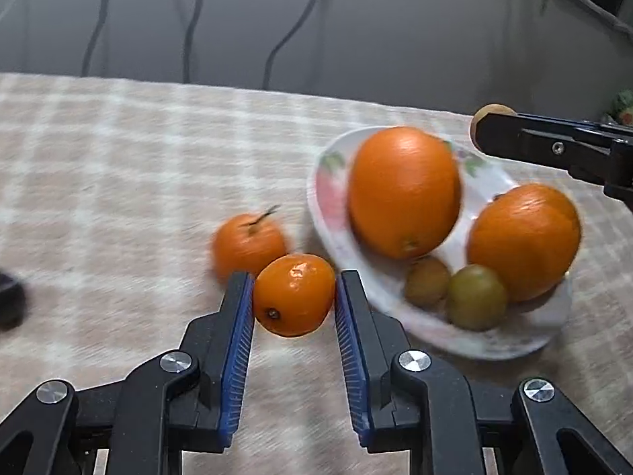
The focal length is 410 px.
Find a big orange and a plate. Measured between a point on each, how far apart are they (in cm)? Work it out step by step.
Big orange: pixel (405, 175), depth ≈ 20.0 cm
Plate: pixel (532, 323), depth ≈ 18.8 cm
Gap in the image plane ≈ 11.0 cm
Depth gap = 20.0 − 18.8 = 1.2 cm
Distance = √(gap in the image plane² + depth gap²) = √(11.0² + 1.2²) = 11.1 cm
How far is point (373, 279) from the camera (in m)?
0.196
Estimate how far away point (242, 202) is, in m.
0.244
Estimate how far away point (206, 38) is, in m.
0.491
